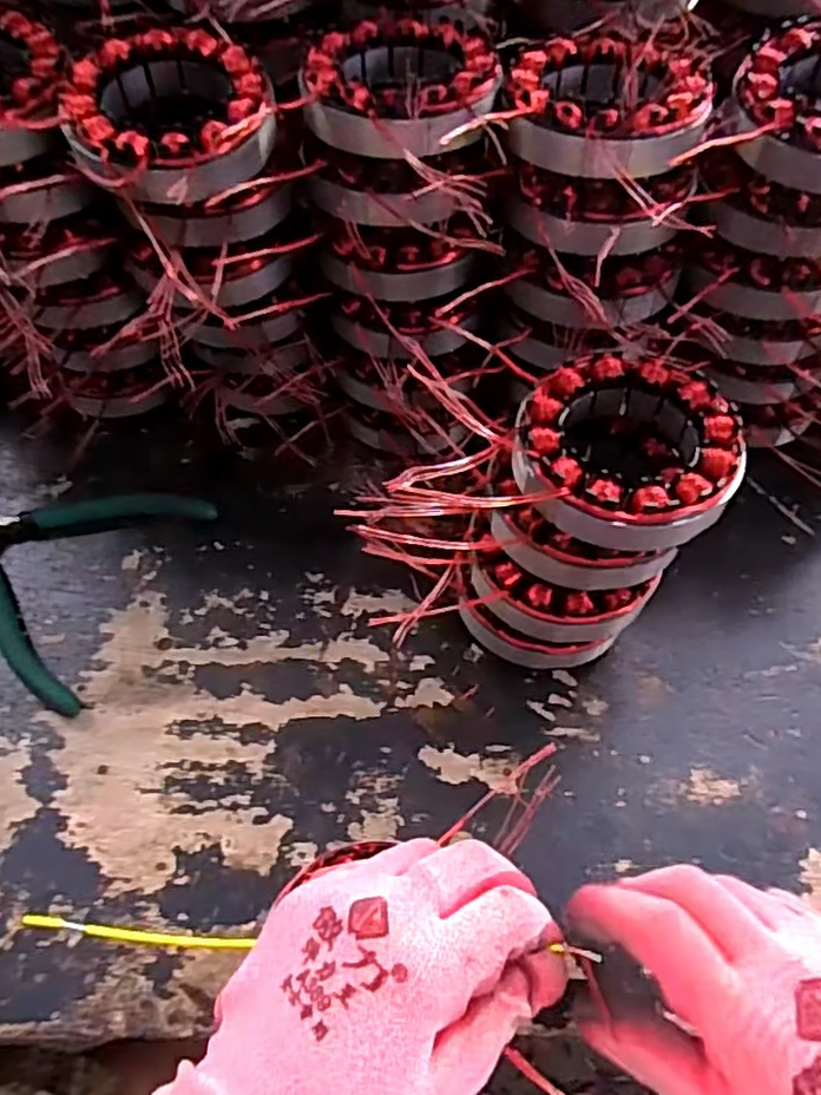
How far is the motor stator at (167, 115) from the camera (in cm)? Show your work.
Opposite edges: (61, 115), (275, 115)
Actual size ~ 9.1 cm
Size in pixels = 275 - 61 = 214 px
Focal length ~ 740 px
Depth = focal length * actual size / size in pixels = 740 * 9.1 / 214 = 31.5 cm
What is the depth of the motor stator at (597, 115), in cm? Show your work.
Opposite edges: (504, 96), (714, 96)
Actual size ~ 9.1 cm
Size in pixels = 714 - 504 = 210 px
Depth = focal length * actual size / size in pixels = 740 * 9.1 / 210 = 32.1 cm
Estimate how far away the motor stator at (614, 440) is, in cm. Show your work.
Opposite edges: (511, 453), (746, 451)
Actual size ~ 9.6 cm
Size in pixels = sqrt((746 - 511)**2 + (453 - 451)**2) = 235 px
Depth = focal length * actual size / size in pixels = 740 * 9.6 / 235 = 30.2 cm
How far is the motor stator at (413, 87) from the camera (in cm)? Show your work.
Opposite edges: (299, 87), (499, 87)
Actual size ~ 8.8 cm
Size in pixels = 499 - 299 = 200 px
Depth = focal length * actual size / size in pixels = 740 * 8.8 / 200 = 32.6 cm
